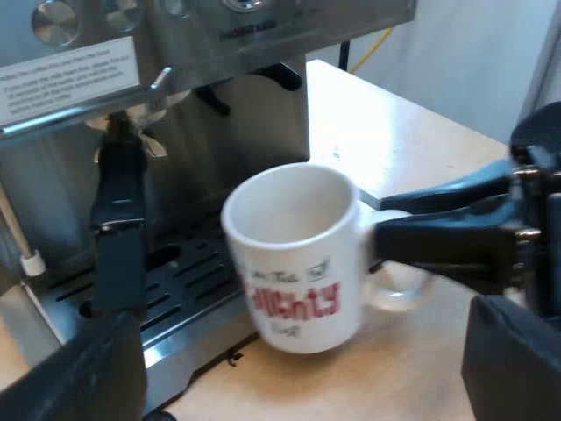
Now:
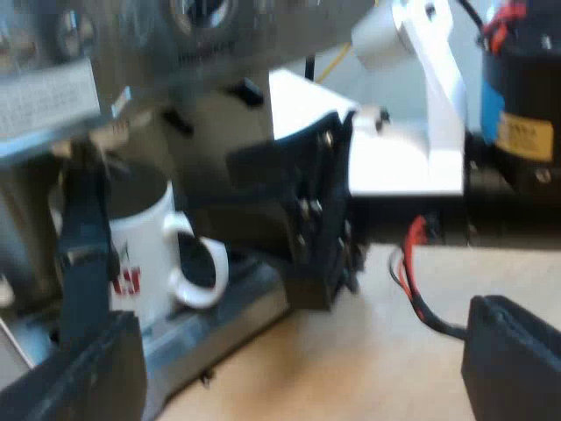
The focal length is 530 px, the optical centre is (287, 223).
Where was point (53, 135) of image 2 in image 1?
[91, 108]
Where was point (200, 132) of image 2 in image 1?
[235, 115]
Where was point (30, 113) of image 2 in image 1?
[71, 85]
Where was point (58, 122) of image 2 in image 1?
[98, 96]
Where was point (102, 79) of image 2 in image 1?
[143, 54]
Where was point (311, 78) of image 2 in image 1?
[345, 68]
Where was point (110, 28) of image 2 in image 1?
[153, 2]
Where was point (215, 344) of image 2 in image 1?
[242, 327]
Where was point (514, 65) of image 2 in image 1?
out of view
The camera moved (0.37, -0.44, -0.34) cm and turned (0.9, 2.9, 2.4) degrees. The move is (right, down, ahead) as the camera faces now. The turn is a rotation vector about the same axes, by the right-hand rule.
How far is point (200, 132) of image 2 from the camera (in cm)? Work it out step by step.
Same point in image 1: (235, 115)
Lens distortion: small
With the camera's turn undone = (235, 115) rotated by (-0.9, -2.9, -2.4) degrees = (204, 126)
Parallax in y = 126 - 132 = -6 px, too small to triangulate
Depth ≈ 46.2 cm
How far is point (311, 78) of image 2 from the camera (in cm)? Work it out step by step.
Same point in image 1: (345, 68)
Lens distortion: small
With the camera's turn undone = (345, 68) rotated by (-0.9, -2.9, -2.4) degrees = (311, 76)
Parallax in y = 76 - 78 = -2 px, too small to triangulate
Depth ≈ 134.0 cm
